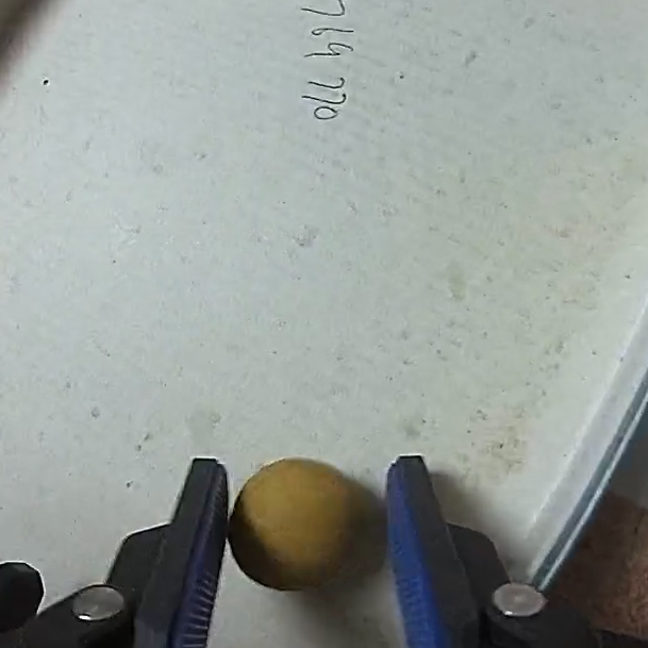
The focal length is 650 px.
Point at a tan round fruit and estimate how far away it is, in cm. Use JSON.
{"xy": [298, 521], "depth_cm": 10.7}
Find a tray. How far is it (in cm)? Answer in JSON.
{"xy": [103, 238], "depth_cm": 15.1}
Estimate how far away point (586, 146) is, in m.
0.12
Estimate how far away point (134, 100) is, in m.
0.16
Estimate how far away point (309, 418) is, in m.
0.13
